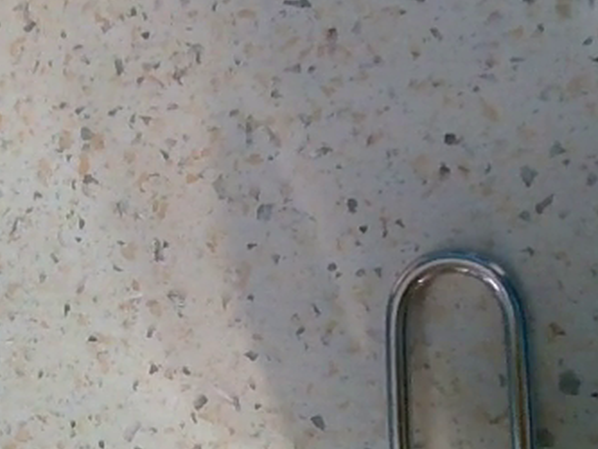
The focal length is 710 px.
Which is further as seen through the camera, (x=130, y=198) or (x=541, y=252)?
(x=130, y=198)

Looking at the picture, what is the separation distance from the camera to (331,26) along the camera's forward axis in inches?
4.91

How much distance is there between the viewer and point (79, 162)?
155 mm

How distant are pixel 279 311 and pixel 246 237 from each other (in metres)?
0.01

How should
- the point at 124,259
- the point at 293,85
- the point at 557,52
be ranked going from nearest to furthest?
the point at 557,52
the point at 293,85
the point at 124,259

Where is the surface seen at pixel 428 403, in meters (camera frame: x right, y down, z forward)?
(0.022, 0.031, 0.118)

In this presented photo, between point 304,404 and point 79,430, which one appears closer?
point 304,404

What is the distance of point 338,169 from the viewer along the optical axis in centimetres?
12.5

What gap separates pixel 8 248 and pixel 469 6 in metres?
0.11

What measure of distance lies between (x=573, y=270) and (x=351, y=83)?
0.05 metres

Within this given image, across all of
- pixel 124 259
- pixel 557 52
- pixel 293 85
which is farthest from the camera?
pixel 124 259

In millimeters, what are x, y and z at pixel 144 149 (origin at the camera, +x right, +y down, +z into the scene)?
(-30, -15, 146)

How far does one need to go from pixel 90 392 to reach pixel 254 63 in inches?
3.05

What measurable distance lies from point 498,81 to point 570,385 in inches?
1.97

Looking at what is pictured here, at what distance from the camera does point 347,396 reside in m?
0.13

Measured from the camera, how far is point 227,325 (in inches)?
5.43

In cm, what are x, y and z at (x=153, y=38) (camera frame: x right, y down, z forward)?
(-2.8, -3.6, 14.4)

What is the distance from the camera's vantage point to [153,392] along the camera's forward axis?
0.15 meters

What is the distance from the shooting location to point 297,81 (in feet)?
0.42

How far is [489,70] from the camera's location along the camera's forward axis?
0.364 ft

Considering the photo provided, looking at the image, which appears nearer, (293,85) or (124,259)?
(293,85)

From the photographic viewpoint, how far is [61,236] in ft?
0.52
